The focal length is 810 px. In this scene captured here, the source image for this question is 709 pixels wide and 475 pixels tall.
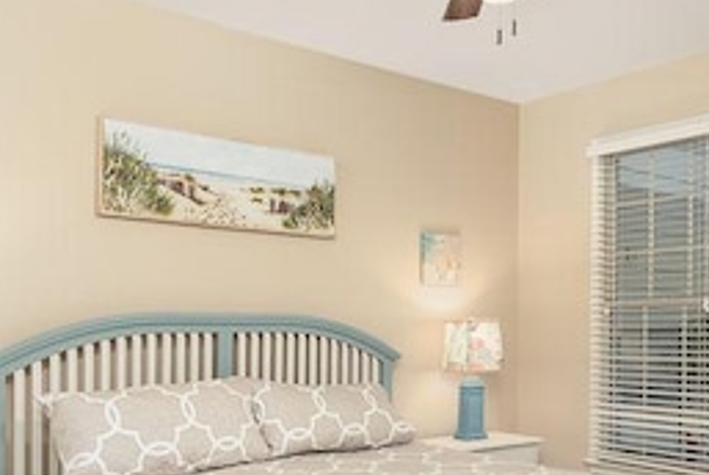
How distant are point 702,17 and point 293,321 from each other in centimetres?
233

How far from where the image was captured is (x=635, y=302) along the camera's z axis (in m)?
4.34

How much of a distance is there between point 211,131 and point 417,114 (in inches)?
50.2

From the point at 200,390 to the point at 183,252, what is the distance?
751mm

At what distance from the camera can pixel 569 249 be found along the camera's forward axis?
15.4ft

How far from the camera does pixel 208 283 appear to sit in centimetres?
379

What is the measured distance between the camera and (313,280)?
4.11 meters

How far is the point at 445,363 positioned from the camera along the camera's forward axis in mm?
4375

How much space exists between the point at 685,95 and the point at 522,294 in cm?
147

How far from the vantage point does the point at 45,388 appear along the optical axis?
3238 mm

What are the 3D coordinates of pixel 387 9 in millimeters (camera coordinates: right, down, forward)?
(154, -971, 3678)

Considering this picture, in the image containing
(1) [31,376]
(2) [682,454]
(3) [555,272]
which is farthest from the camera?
(3) [555,272]

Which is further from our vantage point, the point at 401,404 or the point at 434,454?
the point at 401,404

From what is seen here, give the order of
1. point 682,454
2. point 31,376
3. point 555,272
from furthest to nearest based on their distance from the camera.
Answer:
point 555,272 → point 682,454 → point 31,376

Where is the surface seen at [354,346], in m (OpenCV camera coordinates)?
(0.01, 0.58, 4.15)

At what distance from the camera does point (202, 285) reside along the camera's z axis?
3.77m

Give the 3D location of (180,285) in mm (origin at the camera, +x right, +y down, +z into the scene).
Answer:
(-777, 234, 3710)

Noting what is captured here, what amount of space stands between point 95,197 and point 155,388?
875mm

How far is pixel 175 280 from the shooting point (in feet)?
12.1

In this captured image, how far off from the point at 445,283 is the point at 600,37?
60.1 inches

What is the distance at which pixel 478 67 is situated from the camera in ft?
14.6

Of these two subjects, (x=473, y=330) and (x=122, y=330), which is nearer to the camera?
(x=122, y=330)

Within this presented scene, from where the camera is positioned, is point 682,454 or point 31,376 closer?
point 31,376
